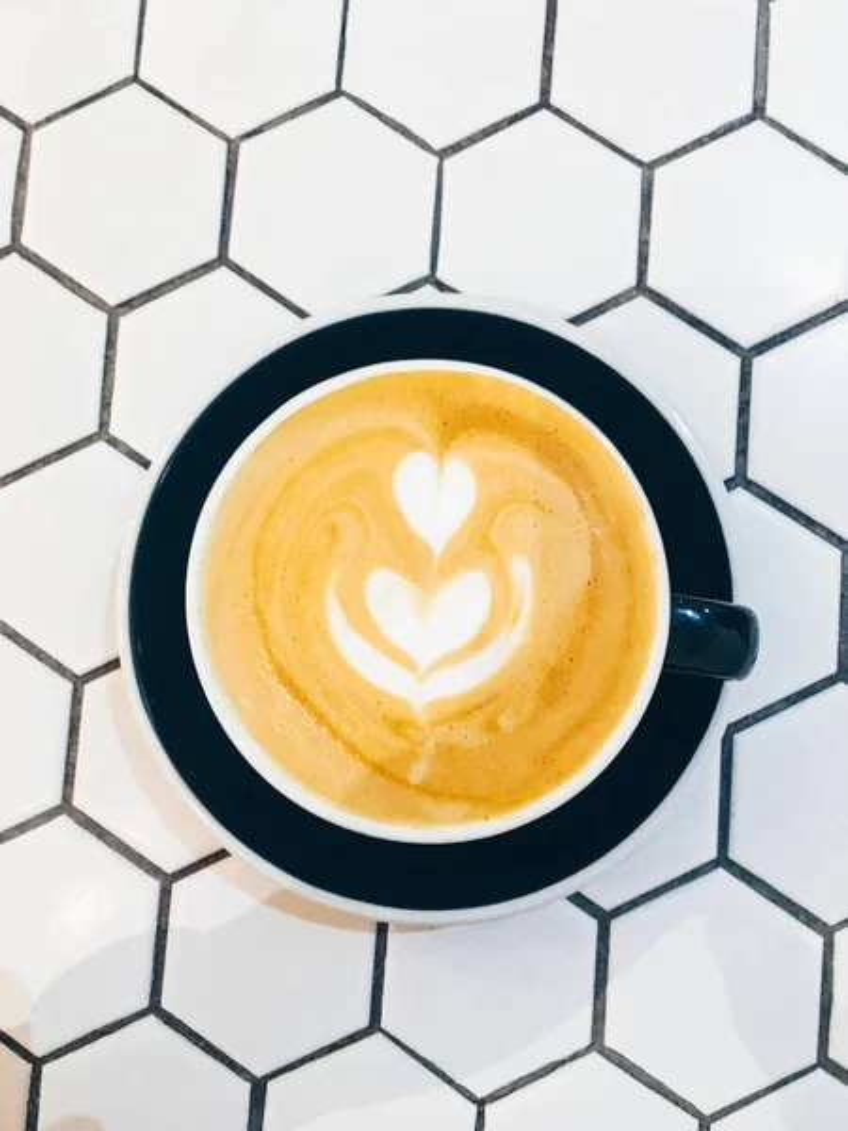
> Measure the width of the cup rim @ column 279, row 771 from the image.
103 mm.
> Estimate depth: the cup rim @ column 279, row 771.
410 mm.
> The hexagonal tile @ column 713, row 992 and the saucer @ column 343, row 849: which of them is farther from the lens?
The hexagonal tile.
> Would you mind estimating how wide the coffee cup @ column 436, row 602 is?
102 mm.
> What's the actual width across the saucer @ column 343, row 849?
135 mm.
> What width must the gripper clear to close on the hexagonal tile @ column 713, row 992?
54 mm.
